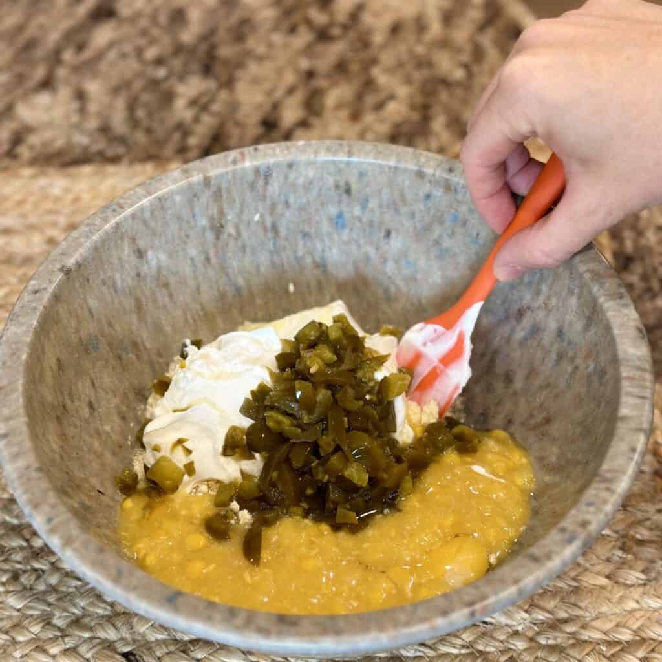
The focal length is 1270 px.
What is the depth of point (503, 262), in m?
0.507
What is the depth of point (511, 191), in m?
0.529
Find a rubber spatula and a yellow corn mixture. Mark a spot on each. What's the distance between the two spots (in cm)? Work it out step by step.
Rubber spatula: at (456, 325), depth ≈ 53.8 cm
Yellow corn mixture: at (341, 560), depth ≈ 47.3 cm
Offset in the image plane ≈ 10.1 cm
Depth offset = 53.8 − 47.3 = 6.5 cm
Distance = √(offset in the image plane² + depth offset²) = √(10.1² + 6.5²) = 12.0 cm
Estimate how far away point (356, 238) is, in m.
0.580
